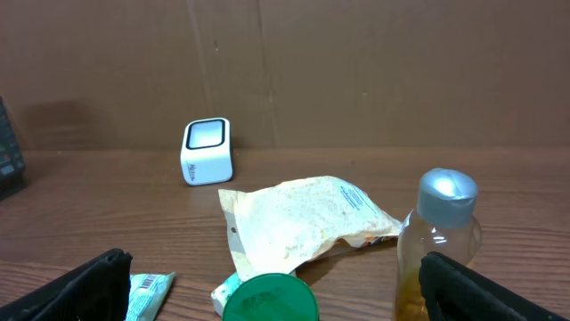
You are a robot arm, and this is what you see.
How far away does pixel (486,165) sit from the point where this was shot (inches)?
19.4
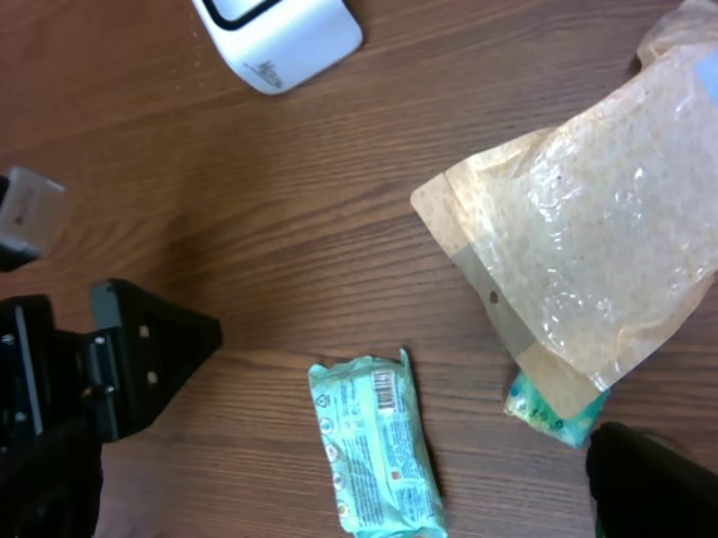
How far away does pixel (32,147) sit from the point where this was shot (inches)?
18.8
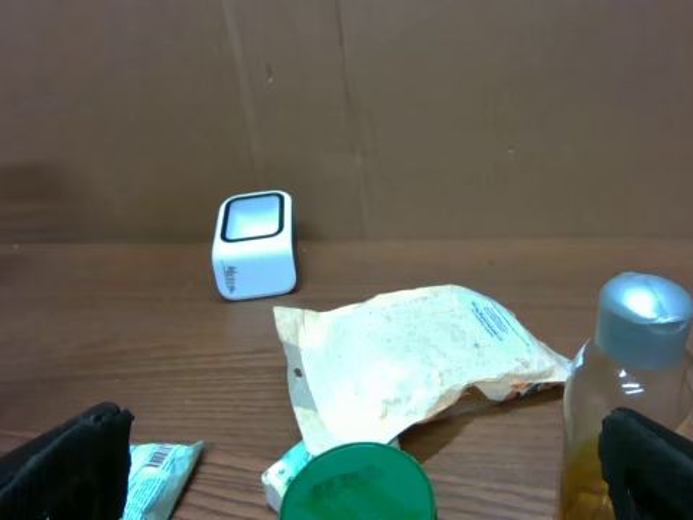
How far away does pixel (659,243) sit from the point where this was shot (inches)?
20.8
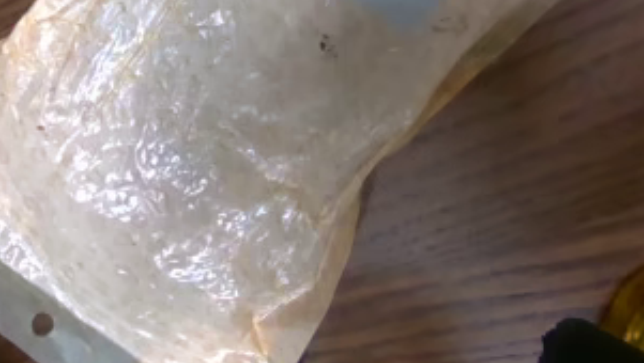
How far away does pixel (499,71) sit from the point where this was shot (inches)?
9.0
